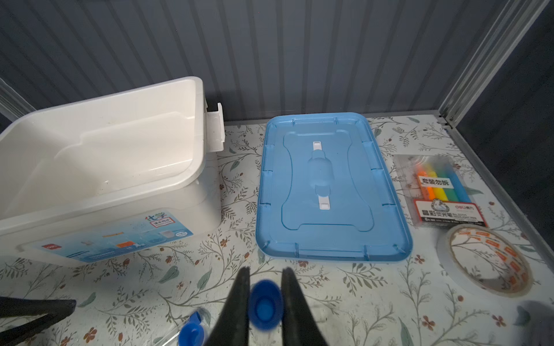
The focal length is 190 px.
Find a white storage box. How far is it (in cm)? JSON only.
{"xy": [198, 206], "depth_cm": 27.7}
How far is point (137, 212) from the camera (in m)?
0.25
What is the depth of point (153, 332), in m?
0.27
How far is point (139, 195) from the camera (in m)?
0.21
